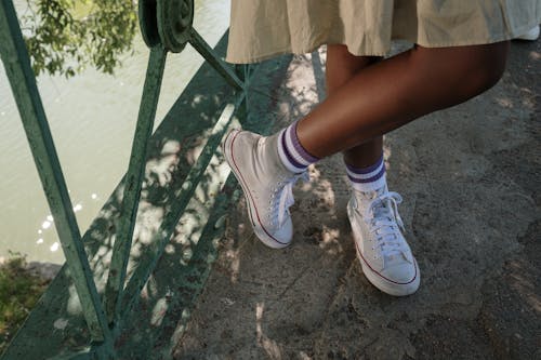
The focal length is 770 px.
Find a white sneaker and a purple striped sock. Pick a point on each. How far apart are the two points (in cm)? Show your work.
White sneaker: pixel (263, 185), depth ≈ 154.1 cm
Purple striped sock: pixel (293, 150), depth ≈ 144.3 cm
Gap across the image ≈ 8.8 cm
Depth gap = 154.1 − 144.3 = 9.8 cm
Distance = √(gap across the image² + depth gap²) = √(8.8² + 9.8²) = 13.2 cm
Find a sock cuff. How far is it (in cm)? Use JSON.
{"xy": [299, 144], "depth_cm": 142.6}
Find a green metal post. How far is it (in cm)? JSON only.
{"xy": [133, 183], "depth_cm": 132.8}
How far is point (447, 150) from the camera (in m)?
1.875
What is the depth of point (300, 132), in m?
1.417
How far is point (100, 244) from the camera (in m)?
1.667
